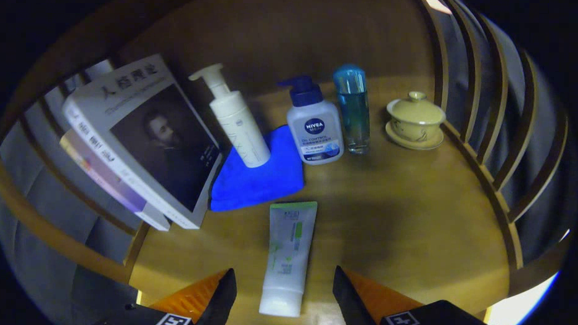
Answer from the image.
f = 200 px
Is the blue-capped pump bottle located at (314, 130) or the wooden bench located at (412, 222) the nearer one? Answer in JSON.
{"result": "wooden bench"}
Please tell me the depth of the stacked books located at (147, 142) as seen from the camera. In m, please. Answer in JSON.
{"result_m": 0.197}
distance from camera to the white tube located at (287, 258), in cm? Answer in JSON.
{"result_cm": 18.0}
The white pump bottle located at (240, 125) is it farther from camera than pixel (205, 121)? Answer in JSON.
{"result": false}
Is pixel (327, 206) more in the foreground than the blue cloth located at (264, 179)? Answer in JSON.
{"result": true}
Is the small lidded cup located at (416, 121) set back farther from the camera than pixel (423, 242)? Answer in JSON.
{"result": true}
